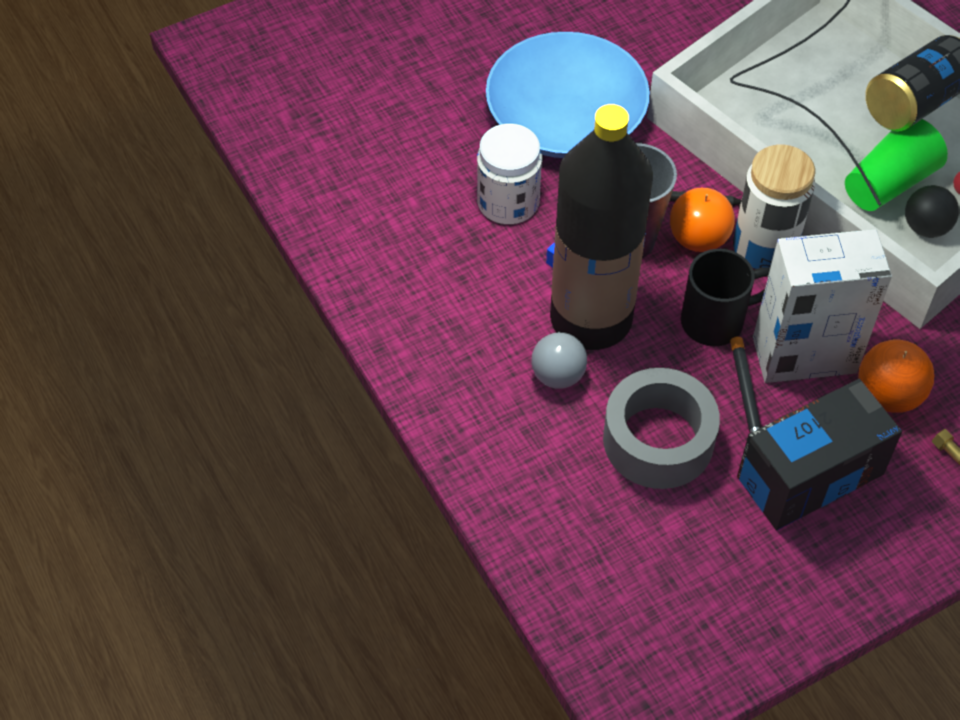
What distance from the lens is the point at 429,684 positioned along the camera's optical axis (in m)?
2.414

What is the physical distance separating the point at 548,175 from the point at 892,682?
1.069m

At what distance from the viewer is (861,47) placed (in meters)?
1.913

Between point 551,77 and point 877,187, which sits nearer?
point 877,187

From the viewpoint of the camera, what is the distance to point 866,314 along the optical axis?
157.1 cm

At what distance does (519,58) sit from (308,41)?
0.854 ft

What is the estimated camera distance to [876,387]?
159.6 centimetres

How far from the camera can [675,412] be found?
5.369 ft

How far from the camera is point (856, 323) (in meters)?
1.582

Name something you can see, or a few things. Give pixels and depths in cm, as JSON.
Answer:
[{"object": "marker", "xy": [745, 384], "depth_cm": 164.0}, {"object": "can", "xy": [916, 84], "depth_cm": 170.9}]

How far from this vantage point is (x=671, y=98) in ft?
5.888

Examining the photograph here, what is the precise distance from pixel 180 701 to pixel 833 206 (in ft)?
4.177

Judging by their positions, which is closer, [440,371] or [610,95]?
[440,371]

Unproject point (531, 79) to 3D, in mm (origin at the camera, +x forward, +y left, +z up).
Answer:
(1869, -60, 326)

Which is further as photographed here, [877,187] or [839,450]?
[877,187]

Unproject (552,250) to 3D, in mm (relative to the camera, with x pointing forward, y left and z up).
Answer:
(1716, -77, 117)

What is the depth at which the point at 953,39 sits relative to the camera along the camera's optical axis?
176.3cm

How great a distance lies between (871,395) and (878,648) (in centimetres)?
101.2
